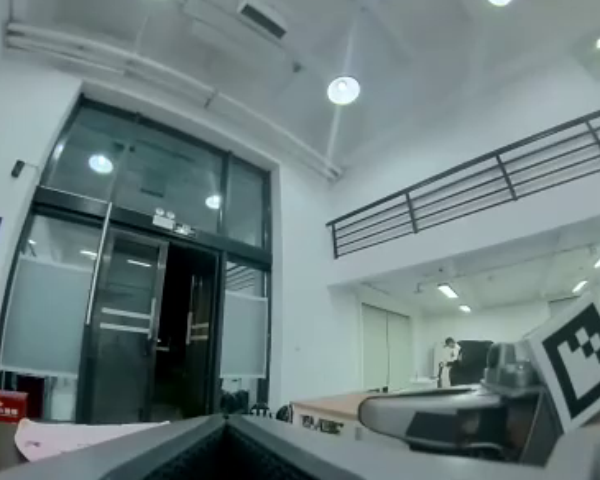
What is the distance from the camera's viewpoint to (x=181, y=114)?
11.398ft

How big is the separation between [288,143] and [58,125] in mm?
3684

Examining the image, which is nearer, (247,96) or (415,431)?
(415,431)

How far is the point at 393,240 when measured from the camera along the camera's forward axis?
4150 mm

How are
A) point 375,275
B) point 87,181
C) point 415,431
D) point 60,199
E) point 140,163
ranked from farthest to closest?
point 375,275
point 140,163
point 87,181
point 60,199
point 415,431

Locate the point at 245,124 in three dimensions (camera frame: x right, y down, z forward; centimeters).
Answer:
(-83.5, -202.6, 419.5)

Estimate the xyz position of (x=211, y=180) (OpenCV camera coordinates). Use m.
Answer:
(-1.401, -1.032, 3.951)

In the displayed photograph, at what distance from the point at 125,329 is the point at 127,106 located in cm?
332.5

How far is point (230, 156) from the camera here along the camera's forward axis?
14.290 ft

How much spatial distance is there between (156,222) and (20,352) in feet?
7.239

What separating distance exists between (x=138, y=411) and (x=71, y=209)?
8.239ft

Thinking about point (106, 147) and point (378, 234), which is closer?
point (106, 147)

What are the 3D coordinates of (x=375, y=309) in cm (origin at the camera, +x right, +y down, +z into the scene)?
(185.1, 159.8, 596.6)

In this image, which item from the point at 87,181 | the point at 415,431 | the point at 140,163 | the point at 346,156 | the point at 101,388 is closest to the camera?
the point at 415,431

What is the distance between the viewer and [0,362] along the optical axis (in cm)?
105.2

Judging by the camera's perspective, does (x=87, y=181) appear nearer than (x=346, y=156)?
Yes

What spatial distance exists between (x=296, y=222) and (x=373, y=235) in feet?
4.427

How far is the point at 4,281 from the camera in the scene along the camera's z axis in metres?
1.264

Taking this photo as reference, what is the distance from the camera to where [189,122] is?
364.3 centimetres

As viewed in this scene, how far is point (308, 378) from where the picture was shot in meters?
3.545

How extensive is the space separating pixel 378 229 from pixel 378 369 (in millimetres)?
3253

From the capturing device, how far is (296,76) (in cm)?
419.4

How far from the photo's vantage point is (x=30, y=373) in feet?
4.080
